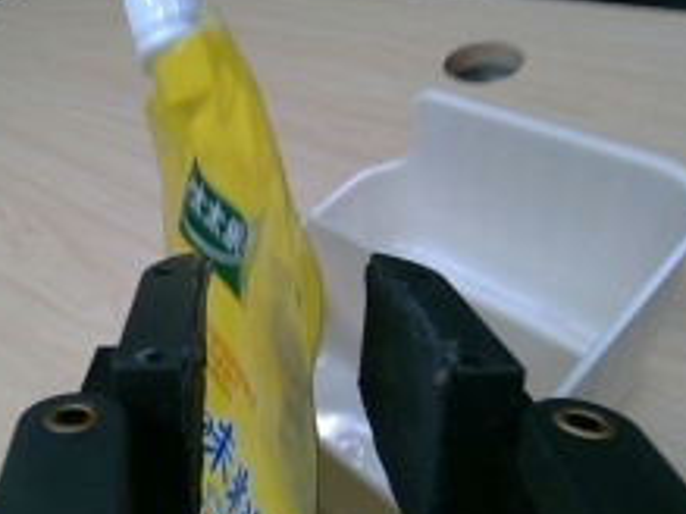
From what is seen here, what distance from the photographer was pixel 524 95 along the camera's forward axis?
434 millimetres

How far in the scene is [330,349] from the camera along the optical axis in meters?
0.323

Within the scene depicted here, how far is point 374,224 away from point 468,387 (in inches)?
10.28

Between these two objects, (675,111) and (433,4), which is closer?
(675,111)

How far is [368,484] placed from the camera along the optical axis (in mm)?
275

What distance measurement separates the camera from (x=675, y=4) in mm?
1701

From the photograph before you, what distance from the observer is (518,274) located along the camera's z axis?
1.054ft

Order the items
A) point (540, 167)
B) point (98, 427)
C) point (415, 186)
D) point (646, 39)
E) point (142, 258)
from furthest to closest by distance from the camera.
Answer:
1. point (646, 39)
2. point (142, 258)
3. point (415, 186)
4. point (540, 167)
5. point (98, 427)

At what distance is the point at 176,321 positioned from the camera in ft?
0.256

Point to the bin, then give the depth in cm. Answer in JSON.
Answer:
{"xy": [559, 195], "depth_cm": 27.9}

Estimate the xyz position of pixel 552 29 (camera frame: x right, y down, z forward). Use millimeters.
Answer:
(134, -149, 477)

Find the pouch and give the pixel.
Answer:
(245, 289)

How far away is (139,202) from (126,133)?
0.083 metres

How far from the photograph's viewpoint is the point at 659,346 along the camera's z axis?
1.006 feet

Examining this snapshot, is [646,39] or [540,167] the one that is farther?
[646,39]

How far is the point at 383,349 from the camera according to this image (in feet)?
0.312

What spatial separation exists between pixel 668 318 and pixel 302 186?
0.643 ft

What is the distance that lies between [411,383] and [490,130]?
21.3 centimetres

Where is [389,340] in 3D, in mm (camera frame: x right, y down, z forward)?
(6, 11, 93)
